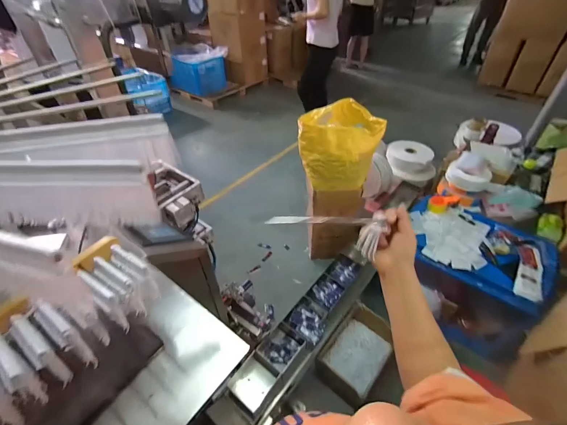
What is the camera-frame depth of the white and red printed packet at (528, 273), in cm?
124.5
